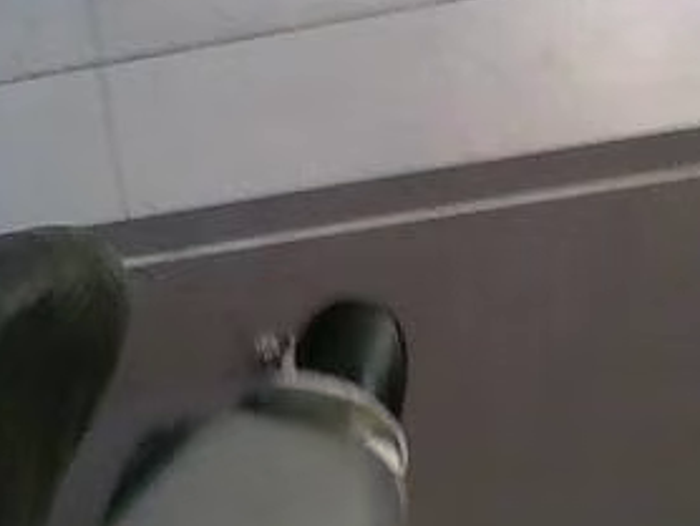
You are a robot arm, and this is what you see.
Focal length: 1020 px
**Question:** How far is the point at (283, 28) from where the picture was taken?
(a) 637 millimetres (b) 1023 millimetres (c) 1641 millimetres
**Answer:** (a)

**Question:** How far is the point at (532, 31) from where the picture was taken?
(a) 630 millimetres (b) 1250 millimetres
**Answer:** (a)

**Question:** How far is the point at (592, 240) from where the picture was taken?
(a) 646 millimetres (b) 1222 millimetres
**Answer:** (a)

